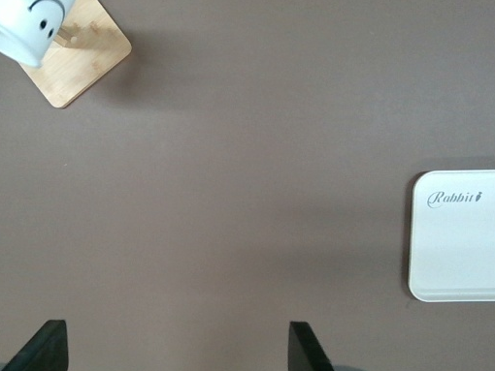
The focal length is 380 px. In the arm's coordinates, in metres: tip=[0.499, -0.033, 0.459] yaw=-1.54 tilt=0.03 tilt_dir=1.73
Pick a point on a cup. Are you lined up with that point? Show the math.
Cup: pixel (15, 11)
Spot straight below the gripper: (203, 211)
Error right in the picture ≈ -0.152 m
Error up in the picture ≈ 0.213 m
Picture right, in the arm's axes = (cos(yaw), sin(yaw)) = (cos(-1.54), sin(-1.54)) = (0.031, -1.000)
Picture up, in the arm's axes = (-sin(yaw), cos(yaw)) = (1.000, 0.031)
Move = error right × picture right + error up × picture up = -0.152 × (0.031, -1.000) + 0.213 × (1.000, 0.031) = (0.208, 0.159) m
Target = tip + move = (0.499, -0.033) + (0.208, 0.159) = (0.707, 0.126) m
Distance to move = √(0.208² + 0.159²) = 0.262 m
Lined up (within 0.02 m)? 0.262 ≥ 0.02, so no
